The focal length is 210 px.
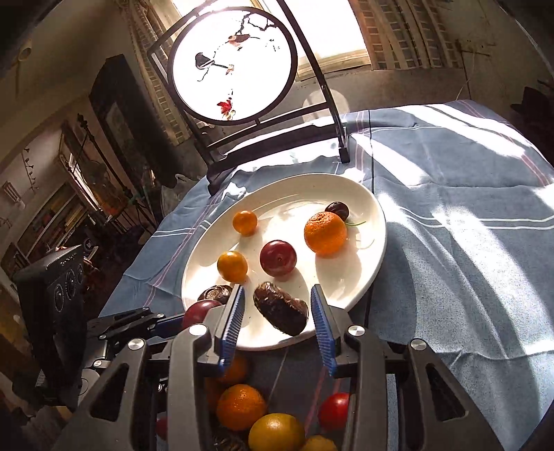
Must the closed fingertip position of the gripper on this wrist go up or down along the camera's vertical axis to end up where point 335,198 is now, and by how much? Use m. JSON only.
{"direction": "up", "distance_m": 0.085}

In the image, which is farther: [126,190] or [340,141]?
[126,190]

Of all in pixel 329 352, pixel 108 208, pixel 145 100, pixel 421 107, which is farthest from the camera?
pixel 108 208

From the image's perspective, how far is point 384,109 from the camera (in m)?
0.487

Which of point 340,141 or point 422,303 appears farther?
point 340,141

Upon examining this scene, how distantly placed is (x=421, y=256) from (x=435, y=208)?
8.9cm

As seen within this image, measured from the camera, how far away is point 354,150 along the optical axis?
0.395 metres

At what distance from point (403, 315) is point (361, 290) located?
4.8 cm

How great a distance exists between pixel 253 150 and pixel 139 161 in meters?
1.481

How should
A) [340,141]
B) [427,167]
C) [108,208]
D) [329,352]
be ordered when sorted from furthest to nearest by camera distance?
[108,208] > [340,141] > [427,167] > [329,352]

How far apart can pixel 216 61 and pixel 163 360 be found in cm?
51.4

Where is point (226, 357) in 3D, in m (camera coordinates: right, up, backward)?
(-0.020, -0.046, -0.071)

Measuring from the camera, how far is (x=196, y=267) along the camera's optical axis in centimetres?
28.3

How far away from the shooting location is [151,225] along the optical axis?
2083 millimetres

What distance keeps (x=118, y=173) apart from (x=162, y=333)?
2.222 metres

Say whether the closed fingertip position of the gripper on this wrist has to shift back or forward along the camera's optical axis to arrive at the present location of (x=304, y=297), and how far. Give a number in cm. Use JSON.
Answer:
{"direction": "forward", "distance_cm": 7.0}

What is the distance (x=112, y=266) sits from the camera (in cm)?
248.7

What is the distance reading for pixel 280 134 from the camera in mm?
451

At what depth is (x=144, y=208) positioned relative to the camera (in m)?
1.796

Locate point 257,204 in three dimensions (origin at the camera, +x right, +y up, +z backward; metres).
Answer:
(-0.033, 0.052, -0.339)

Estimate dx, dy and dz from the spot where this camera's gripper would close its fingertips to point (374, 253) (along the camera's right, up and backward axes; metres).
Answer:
(0.083, 0.022, -0.043)

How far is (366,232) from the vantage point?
0.209m

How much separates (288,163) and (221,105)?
0.692 feet

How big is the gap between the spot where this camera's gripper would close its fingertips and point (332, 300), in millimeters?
74

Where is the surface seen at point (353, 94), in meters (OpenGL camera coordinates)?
(0.374, 0.706, -0.849)

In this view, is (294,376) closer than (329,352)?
No

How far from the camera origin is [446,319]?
117 mm
